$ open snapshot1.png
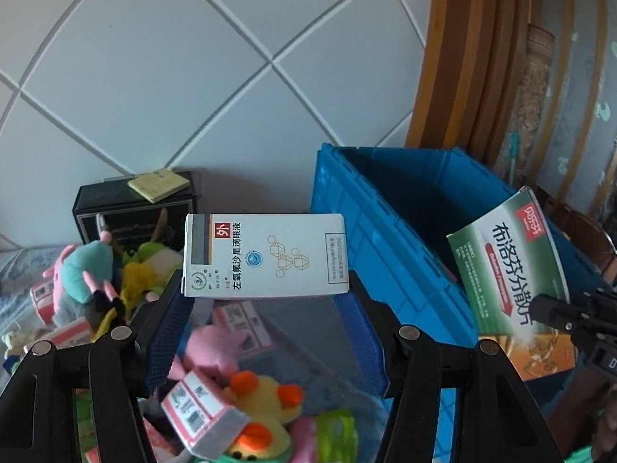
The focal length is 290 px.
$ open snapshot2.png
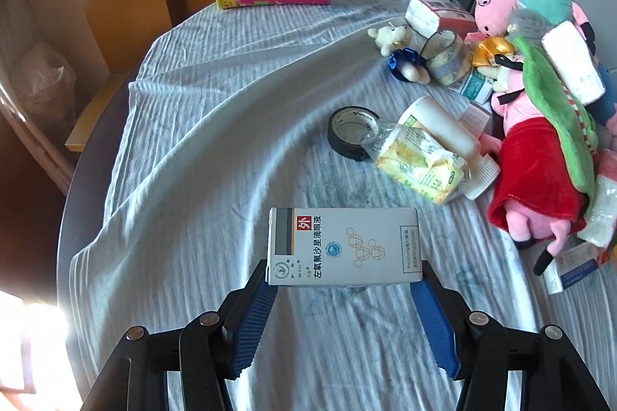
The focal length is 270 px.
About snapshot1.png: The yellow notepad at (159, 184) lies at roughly 60.4 cm from the camera.
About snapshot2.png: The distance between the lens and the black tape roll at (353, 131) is 26.5 cm.
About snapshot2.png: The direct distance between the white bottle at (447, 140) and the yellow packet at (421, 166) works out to 3.6 cm.
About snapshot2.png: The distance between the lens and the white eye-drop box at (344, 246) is 10.1 cm.
